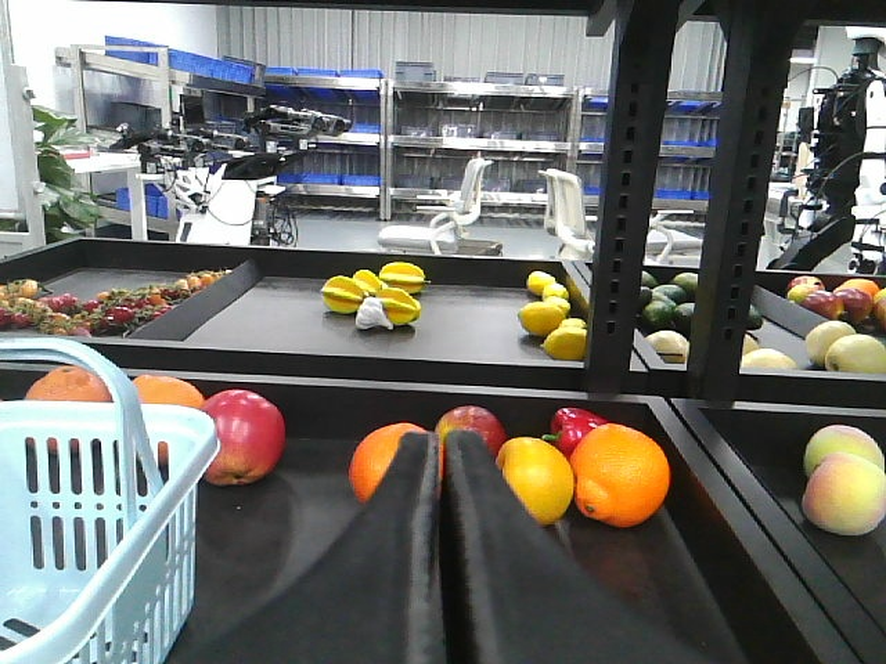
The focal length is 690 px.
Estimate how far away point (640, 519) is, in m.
0.652
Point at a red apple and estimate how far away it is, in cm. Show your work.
Position in the image: (251, 428)
Opposite edges: (243, 390), (244, 483)
Size in pixels = sqrt((244 - 243)^2 + (483 - 390)^2) = 93 px
Real size ≈ 9.3 cm
Depth = focal length * real size / size in pixels = 690 * 9.3 / 93 = 69.0 cm
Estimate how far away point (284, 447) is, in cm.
74.4
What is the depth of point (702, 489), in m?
0.626
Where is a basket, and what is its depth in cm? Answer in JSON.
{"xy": [97, 522], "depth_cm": 54.2}
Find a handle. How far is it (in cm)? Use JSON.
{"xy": [53, 349], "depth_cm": 37.9}
